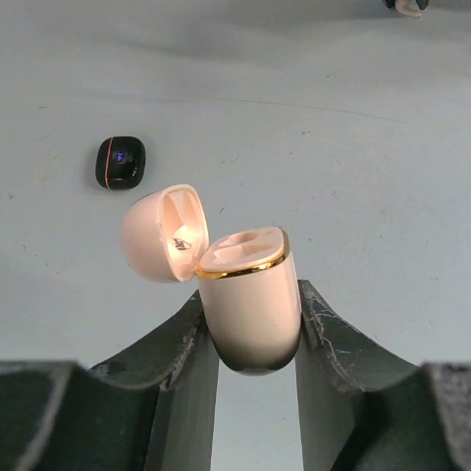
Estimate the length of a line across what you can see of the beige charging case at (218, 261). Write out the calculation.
True size: about 4.8 cm
Edge pixels: (153, 193), (297, 342)
Apparent size = sqrt((297 - 153)^2 + (342 - 193)^2) = 207 px
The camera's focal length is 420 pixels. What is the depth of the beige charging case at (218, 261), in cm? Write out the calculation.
Distance from the camera = focal length * true size / apparent size = 420 * 4.8 / 207 = 9.7 cm
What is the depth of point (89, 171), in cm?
41.5
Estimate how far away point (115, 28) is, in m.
0.474
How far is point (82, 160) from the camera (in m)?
0.420
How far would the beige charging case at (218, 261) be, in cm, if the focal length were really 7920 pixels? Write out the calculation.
Distance from the camera = focal length * true size / apparent size = 7920 * 4.8 / 207 = 183.7 cm
